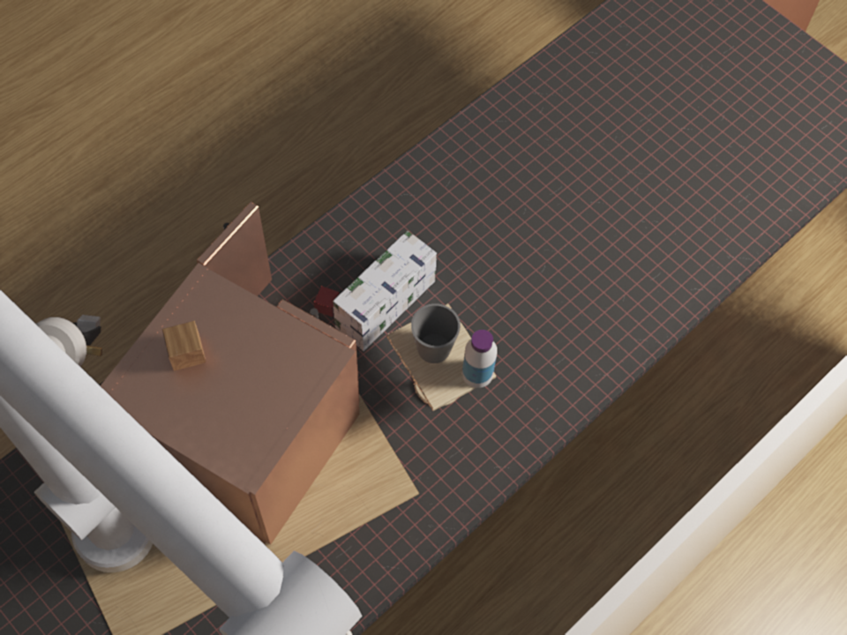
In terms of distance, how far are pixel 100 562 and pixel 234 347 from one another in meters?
0.368

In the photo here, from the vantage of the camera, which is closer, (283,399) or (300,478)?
(283,399)

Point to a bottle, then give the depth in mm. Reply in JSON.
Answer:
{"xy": [479, 359], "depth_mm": 1694}

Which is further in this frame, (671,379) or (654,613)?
(671,379)

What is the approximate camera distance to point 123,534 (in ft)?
5.580

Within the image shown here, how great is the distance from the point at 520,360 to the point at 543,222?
10.15 inches

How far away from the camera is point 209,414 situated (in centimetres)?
161.6

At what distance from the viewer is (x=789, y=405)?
2682 mm

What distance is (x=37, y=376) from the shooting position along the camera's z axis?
3.509 feet

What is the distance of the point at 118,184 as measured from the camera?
290.4 centimetres

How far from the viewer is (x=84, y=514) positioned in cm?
155.2

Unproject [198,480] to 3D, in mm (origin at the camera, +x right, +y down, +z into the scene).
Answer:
(-307, 223, 1664)

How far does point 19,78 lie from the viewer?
9.975ft

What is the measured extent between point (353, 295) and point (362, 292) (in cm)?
1.5

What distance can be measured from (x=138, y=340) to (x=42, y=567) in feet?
1.226

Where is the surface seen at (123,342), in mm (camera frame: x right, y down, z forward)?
(-669, 56, 2716)

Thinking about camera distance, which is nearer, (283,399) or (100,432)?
(100,432)

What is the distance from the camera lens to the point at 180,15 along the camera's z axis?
10.308 feet

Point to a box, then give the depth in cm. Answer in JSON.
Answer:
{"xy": [385, 290], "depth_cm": 186.0}
